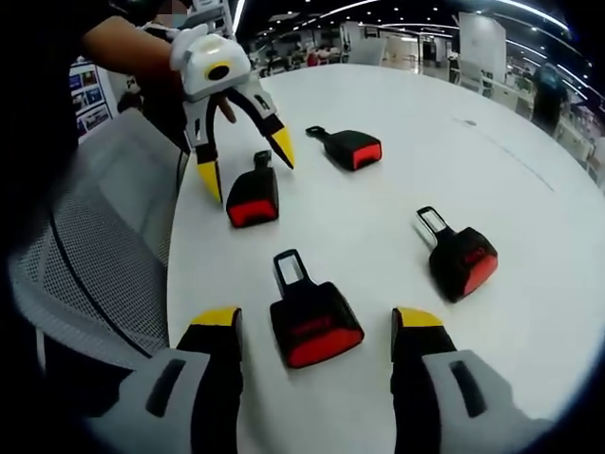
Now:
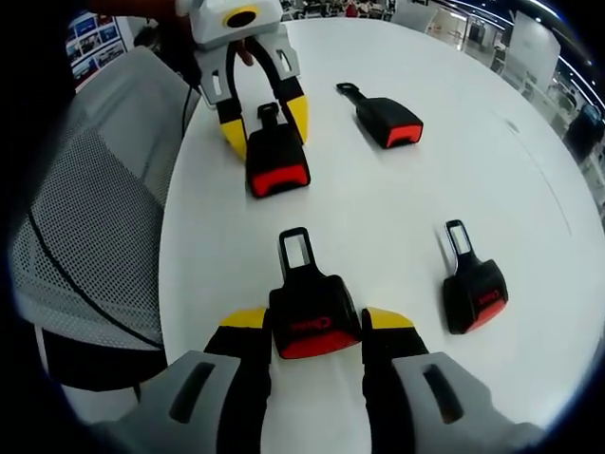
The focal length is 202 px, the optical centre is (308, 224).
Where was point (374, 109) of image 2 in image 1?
[338, 141]
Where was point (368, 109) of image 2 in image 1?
[332, 143]
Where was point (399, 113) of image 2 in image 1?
[360, 139]
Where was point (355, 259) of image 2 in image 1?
[342, 261]
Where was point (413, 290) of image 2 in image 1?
[402, 275]
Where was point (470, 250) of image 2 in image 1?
[446, 226]
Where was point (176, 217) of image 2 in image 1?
[179, 258]
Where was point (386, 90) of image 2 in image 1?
[348, 124]
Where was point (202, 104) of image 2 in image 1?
[191, 164]
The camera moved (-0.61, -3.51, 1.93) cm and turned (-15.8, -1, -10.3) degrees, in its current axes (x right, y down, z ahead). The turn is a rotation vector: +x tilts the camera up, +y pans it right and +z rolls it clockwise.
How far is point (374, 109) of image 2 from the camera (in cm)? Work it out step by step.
Match in image 1: (338, 141)
Lens distortion: too large to triangulate
Estimated depth ≈ 18.0 cm
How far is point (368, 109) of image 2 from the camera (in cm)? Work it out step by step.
Match in image 1: (332, 143)
Lens distortion: too large to triangulate
Estimated depth ≈ 18.5 cm
